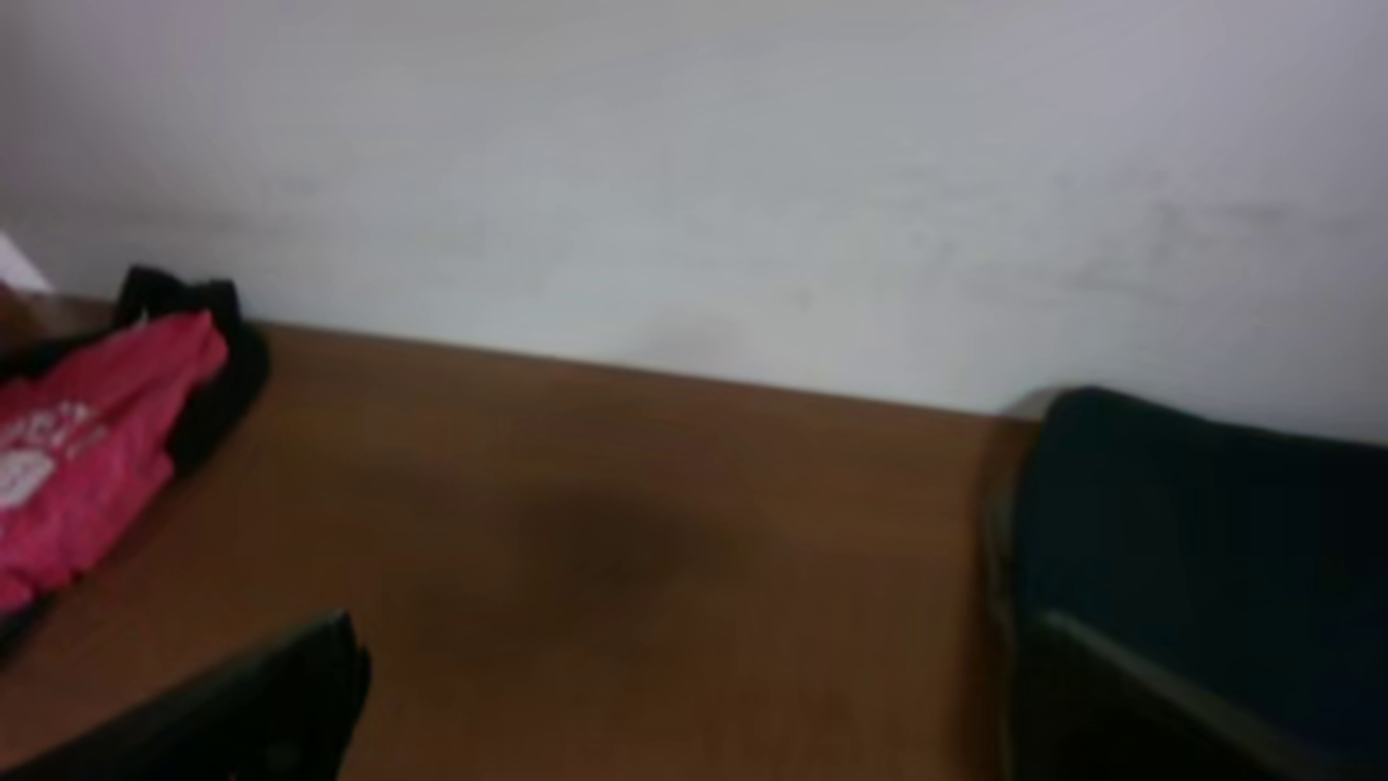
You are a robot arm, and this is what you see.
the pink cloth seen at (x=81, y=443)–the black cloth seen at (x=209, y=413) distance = 9.6 cm.
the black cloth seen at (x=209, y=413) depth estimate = 66.3 cm.
